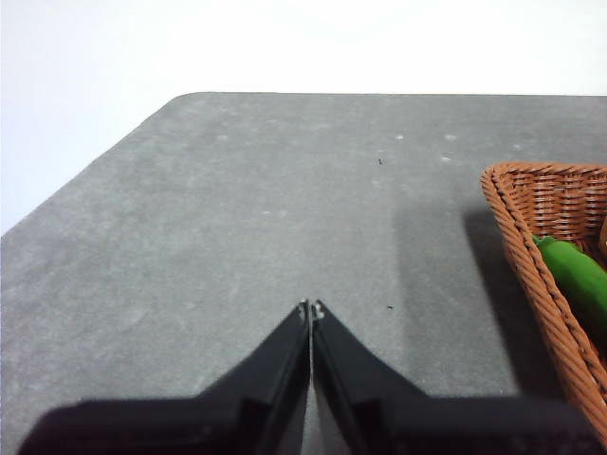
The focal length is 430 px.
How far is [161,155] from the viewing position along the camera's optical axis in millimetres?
524

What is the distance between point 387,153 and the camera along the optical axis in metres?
0.523

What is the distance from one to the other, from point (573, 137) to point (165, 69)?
621 mm

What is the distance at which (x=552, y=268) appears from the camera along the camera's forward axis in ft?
0.921

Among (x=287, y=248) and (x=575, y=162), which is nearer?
(x=287, y=248)

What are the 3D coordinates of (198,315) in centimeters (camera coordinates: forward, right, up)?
(29.8, -7.7, -6.0)

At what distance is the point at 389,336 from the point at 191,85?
610 mm

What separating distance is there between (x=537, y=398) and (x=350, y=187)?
0.871 ft

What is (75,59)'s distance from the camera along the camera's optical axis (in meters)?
0.725

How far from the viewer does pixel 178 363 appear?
264 millimetres

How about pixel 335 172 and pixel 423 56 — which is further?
pixel 423 56

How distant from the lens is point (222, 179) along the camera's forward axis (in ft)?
1.540

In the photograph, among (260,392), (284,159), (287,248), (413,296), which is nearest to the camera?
(260,392)

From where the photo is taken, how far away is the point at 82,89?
75.0 centimetres

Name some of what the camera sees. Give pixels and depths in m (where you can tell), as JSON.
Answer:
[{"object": "pepper", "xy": [578, 275], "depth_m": 0.267}, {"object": "basket", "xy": [531, 223]}]

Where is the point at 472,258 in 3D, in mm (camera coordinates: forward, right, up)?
(346, 130, -24)

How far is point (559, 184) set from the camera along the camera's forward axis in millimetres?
344

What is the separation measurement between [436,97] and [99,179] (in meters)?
0.523
